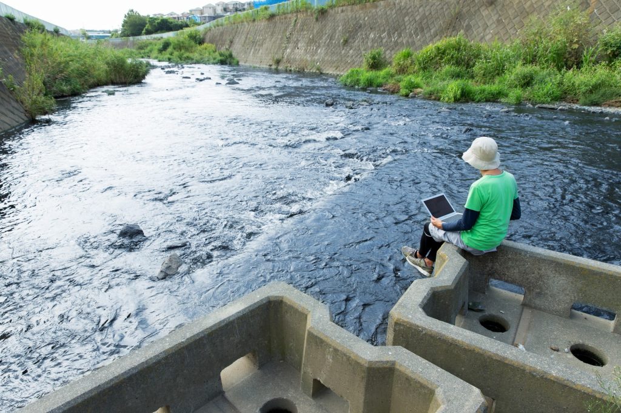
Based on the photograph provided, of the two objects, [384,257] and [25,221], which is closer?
[384,257]

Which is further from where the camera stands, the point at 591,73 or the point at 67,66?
the point at 67,66

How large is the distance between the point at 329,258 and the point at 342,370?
394 cm

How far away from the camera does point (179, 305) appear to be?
5848mm

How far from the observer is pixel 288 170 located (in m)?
11.2

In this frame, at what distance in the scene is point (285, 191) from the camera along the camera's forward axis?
9.84m

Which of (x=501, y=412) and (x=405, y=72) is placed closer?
(x=501, y=412)

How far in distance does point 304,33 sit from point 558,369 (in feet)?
142

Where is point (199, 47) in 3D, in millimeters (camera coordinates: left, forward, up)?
(17641, 63312, 25235)

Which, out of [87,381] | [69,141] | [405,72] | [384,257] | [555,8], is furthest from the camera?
[405,72]

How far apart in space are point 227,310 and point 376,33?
32786 mm

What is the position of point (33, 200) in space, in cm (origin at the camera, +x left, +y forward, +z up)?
(671, 968, 15)

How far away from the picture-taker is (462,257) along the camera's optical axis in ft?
14.8

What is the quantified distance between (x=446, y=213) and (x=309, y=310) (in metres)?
2.55

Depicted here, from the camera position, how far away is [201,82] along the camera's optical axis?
1259 inches

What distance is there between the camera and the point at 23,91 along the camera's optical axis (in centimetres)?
1856

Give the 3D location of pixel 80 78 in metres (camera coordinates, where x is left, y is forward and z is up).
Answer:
(16.36, 28.47, 9.14)

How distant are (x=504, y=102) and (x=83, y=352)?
19.4 meters

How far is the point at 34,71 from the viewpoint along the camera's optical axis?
2147 cm

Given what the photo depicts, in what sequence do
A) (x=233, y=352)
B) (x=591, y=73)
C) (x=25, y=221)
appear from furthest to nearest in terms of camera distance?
(x=591, y=73) → (x=25, y=221) → (x=233, y=352)

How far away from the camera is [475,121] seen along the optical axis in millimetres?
15641

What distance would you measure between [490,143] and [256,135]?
11.7 meters

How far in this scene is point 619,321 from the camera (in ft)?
13.0
